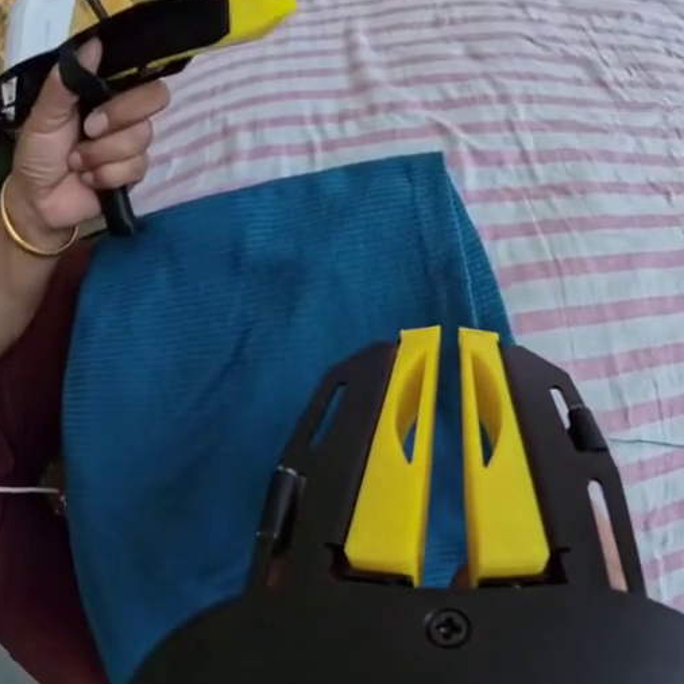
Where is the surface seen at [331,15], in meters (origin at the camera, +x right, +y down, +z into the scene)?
(-0.045, -0.423, 0.399)

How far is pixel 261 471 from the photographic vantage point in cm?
25.3

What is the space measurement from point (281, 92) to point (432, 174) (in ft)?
0.702

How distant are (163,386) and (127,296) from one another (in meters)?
0.088

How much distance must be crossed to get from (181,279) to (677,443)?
0.401 metres

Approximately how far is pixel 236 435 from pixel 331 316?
4.16 inches

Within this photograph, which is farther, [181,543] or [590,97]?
[590,97]

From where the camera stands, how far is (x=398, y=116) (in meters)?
0.322

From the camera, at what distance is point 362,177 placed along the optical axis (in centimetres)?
29.0

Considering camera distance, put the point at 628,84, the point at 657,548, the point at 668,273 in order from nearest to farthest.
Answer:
the point at 657,548 → the point at 668,273 → the point at 628,84

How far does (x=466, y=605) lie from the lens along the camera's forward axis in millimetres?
46

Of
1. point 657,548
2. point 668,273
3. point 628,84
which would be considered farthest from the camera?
point 628,84

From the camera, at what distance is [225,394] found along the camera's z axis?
271 millimetres

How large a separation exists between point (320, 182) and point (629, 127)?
0.313 m

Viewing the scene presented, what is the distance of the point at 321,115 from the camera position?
345 mm

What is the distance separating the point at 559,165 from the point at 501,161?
5.3 cm

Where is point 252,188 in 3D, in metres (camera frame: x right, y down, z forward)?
(-0.077, -0.123, 0.300)

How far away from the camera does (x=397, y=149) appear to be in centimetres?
31.2

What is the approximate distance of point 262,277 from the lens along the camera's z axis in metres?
0.287

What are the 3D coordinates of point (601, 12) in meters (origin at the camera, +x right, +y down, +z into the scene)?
(0.315, -0.466, 0.317)

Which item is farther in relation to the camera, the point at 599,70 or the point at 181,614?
the point at 599,70

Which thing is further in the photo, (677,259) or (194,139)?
(194,139)

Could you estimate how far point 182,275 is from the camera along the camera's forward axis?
0.301 meters
